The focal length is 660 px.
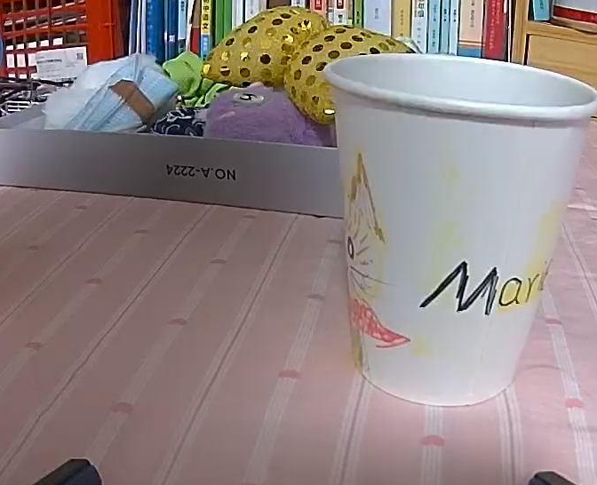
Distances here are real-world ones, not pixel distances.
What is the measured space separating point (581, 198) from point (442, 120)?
250 mm

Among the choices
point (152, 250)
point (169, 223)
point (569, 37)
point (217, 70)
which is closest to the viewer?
point (152, 250)

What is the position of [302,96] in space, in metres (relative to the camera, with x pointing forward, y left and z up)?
(0.340, -0.002, 0.076)

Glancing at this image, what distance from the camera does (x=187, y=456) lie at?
163mm

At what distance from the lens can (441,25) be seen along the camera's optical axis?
609 millimetres

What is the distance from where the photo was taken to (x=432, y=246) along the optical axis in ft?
0.535

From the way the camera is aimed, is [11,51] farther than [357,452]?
Yes

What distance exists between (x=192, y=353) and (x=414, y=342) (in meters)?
0.072

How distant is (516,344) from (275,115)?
0.196m

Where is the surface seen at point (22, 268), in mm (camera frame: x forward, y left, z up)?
(265, 117, -9)

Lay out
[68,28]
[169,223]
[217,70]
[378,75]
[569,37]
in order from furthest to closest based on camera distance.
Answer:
[68,28], [569,37], [217,70], [169,223], [378,75]

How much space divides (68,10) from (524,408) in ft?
1.909

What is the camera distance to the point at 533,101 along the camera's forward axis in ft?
0.621

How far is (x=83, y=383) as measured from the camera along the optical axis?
0.191m

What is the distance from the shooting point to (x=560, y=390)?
0.189 metres

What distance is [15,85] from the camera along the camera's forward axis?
0.578 meters

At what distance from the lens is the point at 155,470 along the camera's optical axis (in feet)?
0.517

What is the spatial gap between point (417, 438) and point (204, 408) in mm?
60

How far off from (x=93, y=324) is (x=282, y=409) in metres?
0.081

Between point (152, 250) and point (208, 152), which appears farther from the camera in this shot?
point (208, 152)

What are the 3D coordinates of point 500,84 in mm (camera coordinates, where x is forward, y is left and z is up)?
(199, -63, 51)

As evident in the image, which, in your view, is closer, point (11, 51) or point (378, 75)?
point (378, 75)

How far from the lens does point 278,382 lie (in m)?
0.193
